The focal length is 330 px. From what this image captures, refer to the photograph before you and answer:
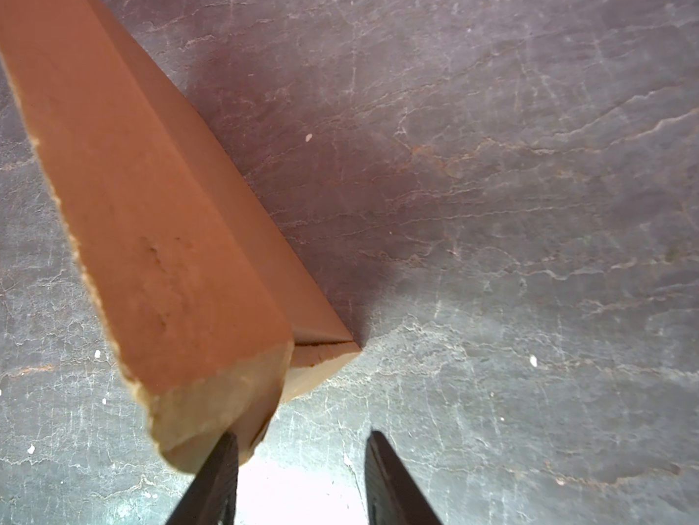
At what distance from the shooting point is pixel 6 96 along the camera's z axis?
403mm

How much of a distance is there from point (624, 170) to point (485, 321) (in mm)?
128

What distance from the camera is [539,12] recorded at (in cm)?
28.0

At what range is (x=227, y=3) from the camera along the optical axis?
1.142 feet

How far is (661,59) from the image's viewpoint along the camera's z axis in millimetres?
258

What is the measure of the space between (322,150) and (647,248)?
0.229 metres

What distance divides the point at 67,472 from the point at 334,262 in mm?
316

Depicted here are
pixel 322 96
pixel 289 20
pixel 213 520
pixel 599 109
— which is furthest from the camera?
pixel 289 20

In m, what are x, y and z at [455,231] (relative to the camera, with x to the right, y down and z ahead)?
(0.075, -0.022, 0.259)

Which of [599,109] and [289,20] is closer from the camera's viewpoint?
[599,109]

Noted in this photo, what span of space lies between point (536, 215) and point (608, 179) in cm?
4.7

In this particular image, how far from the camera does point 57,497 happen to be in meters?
0.273

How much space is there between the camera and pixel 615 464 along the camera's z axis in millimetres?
218

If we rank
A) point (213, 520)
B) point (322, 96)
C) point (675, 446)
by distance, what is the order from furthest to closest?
1. point (322, 96)
2. point (675, 446)
3. point (213, 520)

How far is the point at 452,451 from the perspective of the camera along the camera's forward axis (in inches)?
9.12

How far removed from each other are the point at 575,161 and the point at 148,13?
0.473m

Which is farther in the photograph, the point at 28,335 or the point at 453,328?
the point at 28,335

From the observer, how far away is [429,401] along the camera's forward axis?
24.0 cm

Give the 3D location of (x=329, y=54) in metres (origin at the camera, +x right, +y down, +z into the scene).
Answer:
(-0.020, -0.181, 0.310)

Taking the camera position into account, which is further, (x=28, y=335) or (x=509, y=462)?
(x=28, y=335)

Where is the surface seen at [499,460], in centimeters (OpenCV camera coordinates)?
(9.2, 11.7, 22.7)

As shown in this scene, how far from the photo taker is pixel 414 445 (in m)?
0.236

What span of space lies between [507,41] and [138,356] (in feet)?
1.065
